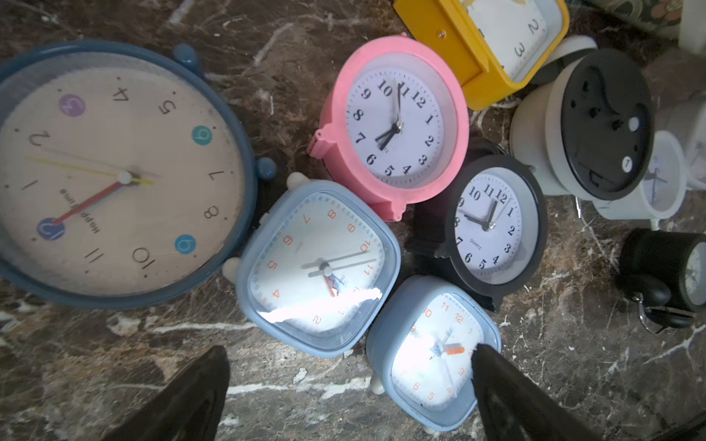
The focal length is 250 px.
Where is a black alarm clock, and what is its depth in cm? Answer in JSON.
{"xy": [479, 232], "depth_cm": 20.3}
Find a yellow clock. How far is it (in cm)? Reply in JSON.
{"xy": [496, 39], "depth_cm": 20.1}
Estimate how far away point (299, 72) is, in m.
0.183
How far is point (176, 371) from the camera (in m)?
0.163
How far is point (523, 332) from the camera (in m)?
0.254
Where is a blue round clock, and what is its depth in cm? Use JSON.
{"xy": [128, 182], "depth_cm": 12.6}
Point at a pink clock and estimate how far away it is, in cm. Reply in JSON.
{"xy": [391, 138], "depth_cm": 17.8}
